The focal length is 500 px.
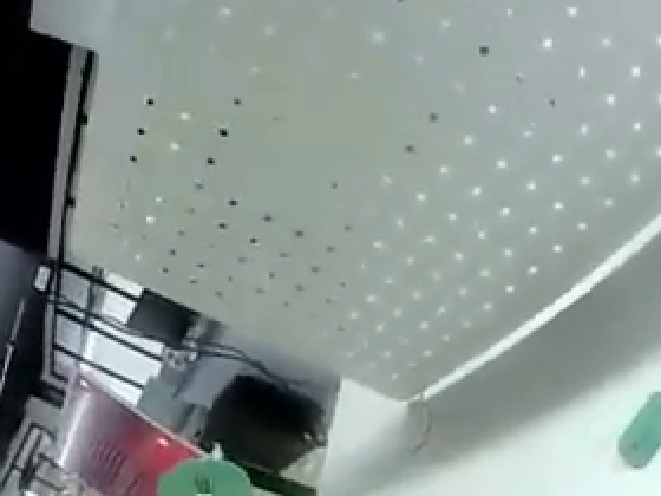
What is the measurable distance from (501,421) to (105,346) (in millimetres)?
6029

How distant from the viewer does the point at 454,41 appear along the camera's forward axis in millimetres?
247

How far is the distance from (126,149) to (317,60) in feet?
0.494

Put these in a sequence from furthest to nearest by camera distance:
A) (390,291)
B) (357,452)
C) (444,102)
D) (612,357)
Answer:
(357,452)
(390,291)
(612,357)
(444,102)

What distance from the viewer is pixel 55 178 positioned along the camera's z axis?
4.177 m

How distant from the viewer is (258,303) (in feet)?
1.371

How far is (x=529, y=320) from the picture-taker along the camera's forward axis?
38.3 centimetres

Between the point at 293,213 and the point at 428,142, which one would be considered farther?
the point at 293,213

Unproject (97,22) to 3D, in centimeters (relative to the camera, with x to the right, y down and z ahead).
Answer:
(-129.3, -139.6, 254.0)

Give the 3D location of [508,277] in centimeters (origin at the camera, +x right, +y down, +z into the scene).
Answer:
(13.4, 1.9, 35.6)

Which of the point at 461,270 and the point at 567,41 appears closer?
the point at 567,41

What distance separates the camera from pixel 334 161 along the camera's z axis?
1.024 ft

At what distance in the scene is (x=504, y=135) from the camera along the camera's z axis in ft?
0.920

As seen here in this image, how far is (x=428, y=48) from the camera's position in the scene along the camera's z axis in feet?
0.827

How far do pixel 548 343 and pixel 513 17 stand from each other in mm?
241

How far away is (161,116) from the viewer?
30.0 centimetres

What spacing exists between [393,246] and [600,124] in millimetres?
169

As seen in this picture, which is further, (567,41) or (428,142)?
(428,142)

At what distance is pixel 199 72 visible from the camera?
0.276 meters

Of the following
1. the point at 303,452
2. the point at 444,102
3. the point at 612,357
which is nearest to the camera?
the point at 444,102

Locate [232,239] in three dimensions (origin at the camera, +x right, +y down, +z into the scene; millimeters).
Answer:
(-73, -6, 370)

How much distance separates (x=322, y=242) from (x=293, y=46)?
5.76 inches

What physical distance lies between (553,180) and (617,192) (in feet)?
0.160
